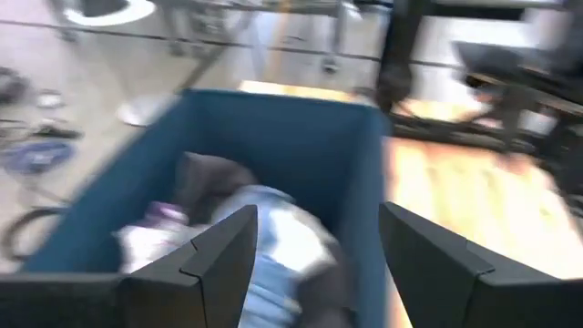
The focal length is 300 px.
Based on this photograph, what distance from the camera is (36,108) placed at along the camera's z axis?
2.14m

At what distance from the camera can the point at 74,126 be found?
2.01 metres

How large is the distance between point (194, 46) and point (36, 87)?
1336mm

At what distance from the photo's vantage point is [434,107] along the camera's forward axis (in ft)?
2.70

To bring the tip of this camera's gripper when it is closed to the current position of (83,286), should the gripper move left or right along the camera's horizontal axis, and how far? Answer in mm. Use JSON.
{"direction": "left", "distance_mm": 35}

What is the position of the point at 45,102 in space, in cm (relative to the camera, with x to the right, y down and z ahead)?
(-187.6, -48.6, 219.9)

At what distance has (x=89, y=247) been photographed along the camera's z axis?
0.912 feet

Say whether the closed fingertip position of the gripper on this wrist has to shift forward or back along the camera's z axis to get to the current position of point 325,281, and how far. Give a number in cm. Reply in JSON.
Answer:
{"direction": "forward", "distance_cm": 19.7}

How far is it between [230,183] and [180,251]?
1.041ft

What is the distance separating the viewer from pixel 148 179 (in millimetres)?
359

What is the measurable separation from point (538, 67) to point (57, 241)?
45.9cm

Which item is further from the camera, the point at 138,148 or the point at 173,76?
the point at 173,76

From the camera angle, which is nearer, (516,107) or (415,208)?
(516,107)

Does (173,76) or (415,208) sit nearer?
(415,208)

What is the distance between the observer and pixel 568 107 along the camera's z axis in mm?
279

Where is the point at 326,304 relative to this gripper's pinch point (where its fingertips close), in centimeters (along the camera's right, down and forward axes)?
(2.3, 11.9, 18.6)

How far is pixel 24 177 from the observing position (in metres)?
1.69

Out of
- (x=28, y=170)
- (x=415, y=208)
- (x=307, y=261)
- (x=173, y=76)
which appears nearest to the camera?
(x=307, y=261)

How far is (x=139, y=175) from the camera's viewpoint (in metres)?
0.35

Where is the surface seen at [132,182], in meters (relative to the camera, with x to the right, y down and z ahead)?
(-0.185, 0.018, 0.336)

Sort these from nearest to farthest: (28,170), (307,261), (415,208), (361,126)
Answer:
(307,261) < (361,126) < (415,208) < (28,170)

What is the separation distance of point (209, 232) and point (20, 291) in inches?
1.81

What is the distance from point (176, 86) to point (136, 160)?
2301 millimetres

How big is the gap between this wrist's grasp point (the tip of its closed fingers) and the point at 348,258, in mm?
270

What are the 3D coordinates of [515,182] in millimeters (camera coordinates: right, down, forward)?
(488, 35, 644)

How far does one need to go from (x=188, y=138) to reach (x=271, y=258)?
0.774ft

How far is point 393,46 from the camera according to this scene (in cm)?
59.7
